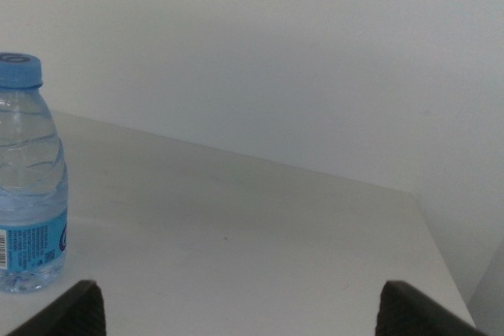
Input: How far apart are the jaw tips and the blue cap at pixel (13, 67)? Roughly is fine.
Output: Distance is 234 millimetres.
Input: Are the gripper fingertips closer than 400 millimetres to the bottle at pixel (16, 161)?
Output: yes
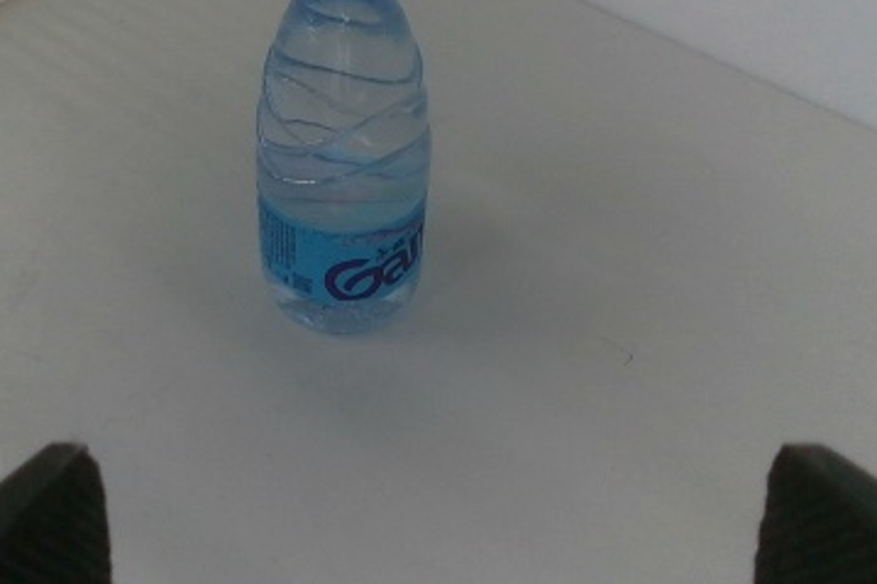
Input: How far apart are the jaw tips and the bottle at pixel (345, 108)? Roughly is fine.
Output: Distance is 258 millimetres.
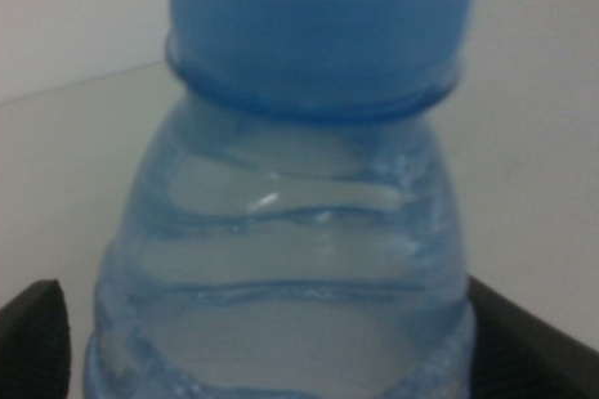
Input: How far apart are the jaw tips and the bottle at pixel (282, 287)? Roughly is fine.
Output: Distance is 137 millimetres.
